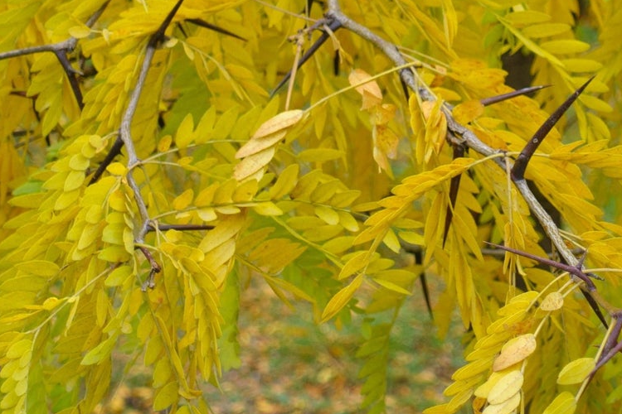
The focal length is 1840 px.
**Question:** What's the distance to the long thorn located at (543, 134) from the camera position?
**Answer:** Roughly 104.7 cm

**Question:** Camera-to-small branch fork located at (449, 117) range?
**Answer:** Roughly 114.2 cm

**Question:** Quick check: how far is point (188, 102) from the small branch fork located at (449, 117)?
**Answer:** Roughly 30.9 cm

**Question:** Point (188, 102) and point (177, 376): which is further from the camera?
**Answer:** Point (188, 102)

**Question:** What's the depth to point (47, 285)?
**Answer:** Roughly 117.0 cm

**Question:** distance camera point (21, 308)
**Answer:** Roughly 115.5 cm

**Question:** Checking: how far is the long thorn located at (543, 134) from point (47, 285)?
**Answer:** Roughly 33.4 cm

